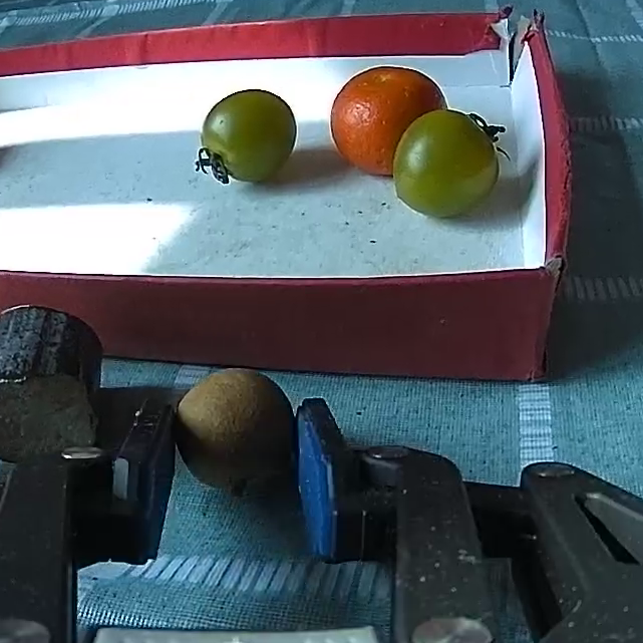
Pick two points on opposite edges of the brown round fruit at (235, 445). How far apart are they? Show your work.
Actual size ~ 2.4 cm
Endpoints: (235, 369), (235, 493)
Apparent size = 493 - 369 = 124 px
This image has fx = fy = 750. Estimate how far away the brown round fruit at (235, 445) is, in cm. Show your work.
Depth = focal length * actual size / apparent size = 750 * 2.4 / 124 = 14.5 cm
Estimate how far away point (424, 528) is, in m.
0.076
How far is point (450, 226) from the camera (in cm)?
24.3
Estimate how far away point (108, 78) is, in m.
0.378
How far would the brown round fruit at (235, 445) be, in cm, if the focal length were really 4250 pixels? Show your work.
Depth = focal length * actual size / apparent size = 4250 * 2.4 / 124 = 82.3 cm
